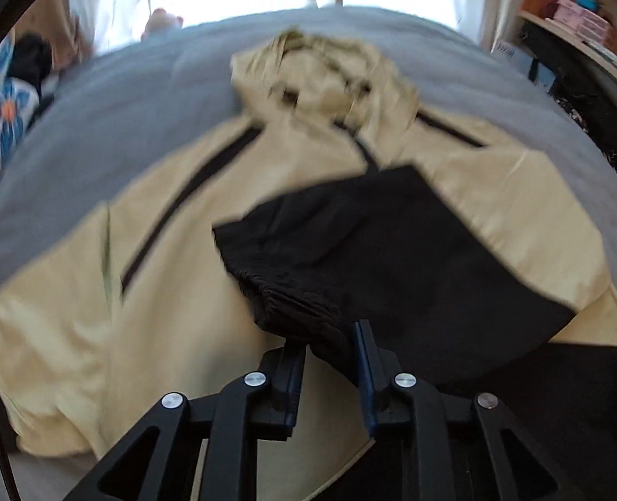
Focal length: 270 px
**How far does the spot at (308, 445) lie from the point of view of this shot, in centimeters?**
11.9 centimeters

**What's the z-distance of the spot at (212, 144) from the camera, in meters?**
0.251 meters

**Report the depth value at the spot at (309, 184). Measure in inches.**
8.3 inches

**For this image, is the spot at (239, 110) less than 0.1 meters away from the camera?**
Nope

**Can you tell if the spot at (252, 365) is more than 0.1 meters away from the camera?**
Yep

